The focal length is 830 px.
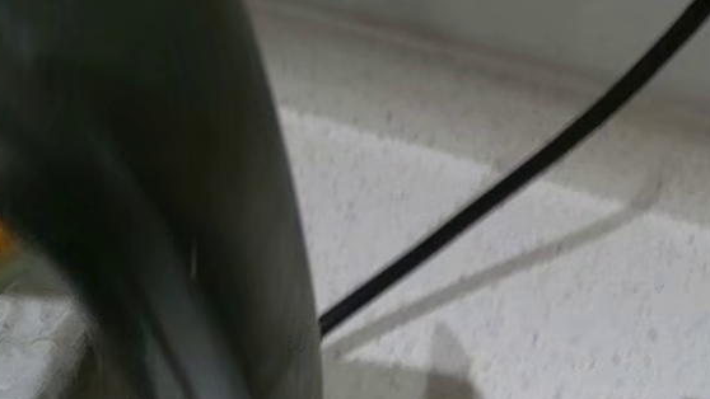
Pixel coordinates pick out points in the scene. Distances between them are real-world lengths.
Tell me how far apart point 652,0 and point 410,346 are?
0.152m

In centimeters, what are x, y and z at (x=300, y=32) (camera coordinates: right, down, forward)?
(-2.2, -7.0, 36.2)

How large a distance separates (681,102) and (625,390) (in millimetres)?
114

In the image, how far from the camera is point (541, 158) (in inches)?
13.49

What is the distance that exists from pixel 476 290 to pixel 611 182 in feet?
0.261

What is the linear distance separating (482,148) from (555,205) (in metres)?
0.039

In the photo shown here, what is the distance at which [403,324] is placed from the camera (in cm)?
31.0

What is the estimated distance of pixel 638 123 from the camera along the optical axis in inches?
13.02

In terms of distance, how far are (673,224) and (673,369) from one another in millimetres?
70

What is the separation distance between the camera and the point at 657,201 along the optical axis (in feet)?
1.122

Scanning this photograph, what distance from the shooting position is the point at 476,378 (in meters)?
0.295

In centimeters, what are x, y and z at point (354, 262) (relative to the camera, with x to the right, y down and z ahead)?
(0.1, 2.6, 32.8)

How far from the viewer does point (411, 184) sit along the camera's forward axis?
34.8cm

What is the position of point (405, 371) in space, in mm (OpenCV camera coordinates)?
(19, 63, 297)

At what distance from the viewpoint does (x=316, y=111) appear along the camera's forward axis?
0.365m

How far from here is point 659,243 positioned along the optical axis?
1.097 feet

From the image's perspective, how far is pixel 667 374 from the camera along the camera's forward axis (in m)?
0.296

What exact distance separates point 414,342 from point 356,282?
0.034 metres
